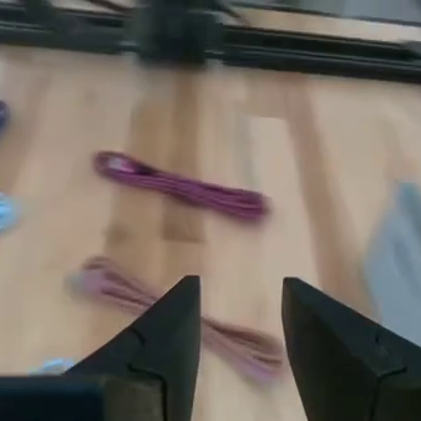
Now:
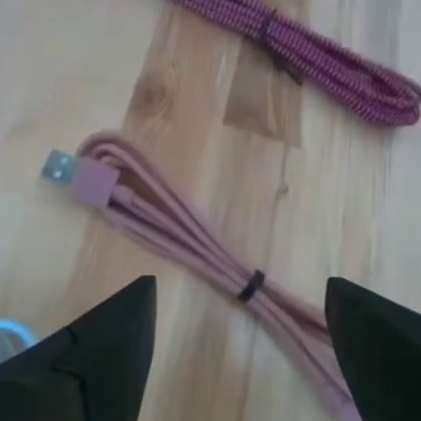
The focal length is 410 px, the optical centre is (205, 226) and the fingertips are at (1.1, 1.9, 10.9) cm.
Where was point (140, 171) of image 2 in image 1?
[116, 271]
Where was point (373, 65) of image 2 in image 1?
[237, 190]
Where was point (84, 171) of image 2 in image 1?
[86, 277]
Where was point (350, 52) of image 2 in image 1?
[222, 187]
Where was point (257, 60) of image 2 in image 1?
[173, 202]
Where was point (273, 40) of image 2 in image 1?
[180, 191]
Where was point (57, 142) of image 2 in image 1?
[69, 266]
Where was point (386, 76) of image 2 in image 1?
[245, 194]
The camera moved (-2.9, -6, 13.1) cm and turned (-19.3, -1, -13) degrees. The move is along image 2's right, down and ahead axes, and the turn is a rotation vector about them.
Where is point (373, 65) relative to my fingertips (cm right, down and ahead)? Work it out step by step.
Same point in image 1: (237, 190)
Lens distortion: small
Corrected for the turn = (237, 190) rotated by (19.3, 1, 13) degrees = (272, 52)
Disparity in x = 272 - 373 = -101 px
Pixels from centre = 272 - 205 = 67 px
Depth = (focal length * move right - pixels from centre * move ahead) / disparity = (410 * (-2.9) - 67 * 13.1) / (-101) = (-1189 - 877.7) / (-101) = -2066.7 / (-101) = 20.5 cm
Right of the camera = (x - centre x) * depth / focal length = (373 - 205) * 20.5 / 410 = 8.4 cm
Down from the camera = (y - centre y) * depth / focal length = (65 - 226) * 20.5 / 410 = -8.1 cm
From the fingertips = (right, down, depth) - fingertips = (8.4, -8.1, 20.5) - (1.1, 1.9, 10.9) = (7.3, -10.0, 9.6) cm
Between the fingers? no
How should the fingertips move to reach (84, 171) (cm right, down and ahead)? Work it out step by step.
Same point in image 1: (86, 277)
Lens distortion: small
Corrected for the turn = (86, 277) rotated by (19.3, 1, 13) degrees = (98, 110)
Disparity in y = 110 - 171 = -61 px
Pixels from centre = 110 - 226 = -116 px
Depth = (focal length * move down - pixels from centre * move ahead) / disparity = (410 * (-6) - (-116) * 13.1) / (-61) = (-2460 - (-1519.6)) / (-61) = -940.4 / (-61) = 15.4 cm
Right of the camera = (x - centre x) * depth / focal length = (84 - 205) * 15.4 / 410 = -4.5 cm
Down from the camera = (y - centre y) * depth / focal length = (171 - 226) * 15.4 / 410 = -2.1 cm
From the fingertips = (right, down, depth) - fingertips = (-4.5, -2.1, 15.4) - (1.1, 1.9, 10.9) = (-5.6, -4.0, 4.5) cm
Between the fingers? no
